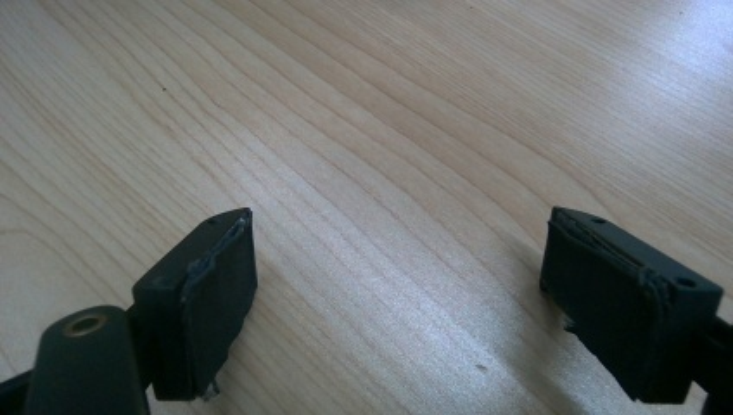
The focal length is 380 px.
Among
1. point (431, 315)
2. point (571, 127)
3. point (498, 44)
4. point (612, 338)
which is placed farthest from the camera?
point (498, 44)

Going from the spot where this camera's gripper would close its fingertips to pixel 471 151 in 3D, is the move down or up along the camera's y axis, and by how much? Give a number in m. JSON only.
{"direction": "up", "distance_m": 0.025}

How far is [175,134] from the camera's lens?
5.12 inches

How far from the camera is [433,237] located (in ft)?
0.361

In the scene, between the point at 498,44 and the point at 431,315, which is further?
the point at 498,44

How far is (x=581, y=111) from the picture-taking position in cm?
13.3

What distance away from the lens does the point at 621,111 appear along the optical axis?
0.435 ft

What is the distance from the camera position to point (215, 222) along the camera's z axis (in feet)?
0.266

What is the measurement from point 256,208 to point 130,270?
0.039 metres

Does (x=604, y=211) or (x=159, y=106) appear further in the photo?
(x=159, y=106)

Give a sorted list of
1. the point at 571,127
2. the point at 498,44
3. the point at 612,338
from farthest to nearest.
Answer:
the point at 498,44, the point at 571,127, the point at 612,338

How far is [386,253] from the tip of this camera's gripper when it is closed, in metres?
0.009

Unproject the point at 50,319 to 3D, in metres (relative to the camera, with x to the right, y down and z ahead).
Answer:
(-0.084, 0.030, 0.100)

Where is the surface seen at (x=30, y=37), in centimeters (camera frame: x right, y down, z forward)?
(-14.0, -7.1, 15.6)

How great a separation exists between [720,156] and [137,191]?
0.189m

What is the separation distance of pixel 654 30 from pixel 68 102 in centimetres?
23.2

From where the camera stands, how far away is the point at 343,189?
0.388ft

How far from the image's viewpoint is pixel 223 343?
0.237 feet

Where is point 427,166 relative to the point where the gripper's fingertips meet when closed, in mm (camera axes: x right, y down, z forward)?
(11, -20, 10)

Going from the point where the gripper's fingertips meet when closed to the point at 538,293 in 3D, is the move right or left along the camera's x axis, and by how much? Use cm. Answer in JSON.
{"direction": "right", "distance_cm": 3.8}

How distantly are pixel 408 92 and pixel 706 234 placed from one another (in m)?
0.102

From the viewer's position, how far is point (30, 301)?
0.102 meters

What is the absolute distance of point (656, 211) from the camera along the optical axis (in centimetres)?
11.3

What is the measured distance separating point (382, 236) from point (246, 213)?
0.042 meters

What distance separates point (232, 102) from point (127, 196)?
0.048 metres

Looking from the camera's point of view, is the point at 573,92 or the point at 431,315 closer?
the point at 431,315

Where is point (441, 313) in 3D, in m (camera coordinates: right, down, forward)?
(0.020, 0.028, 0.099)
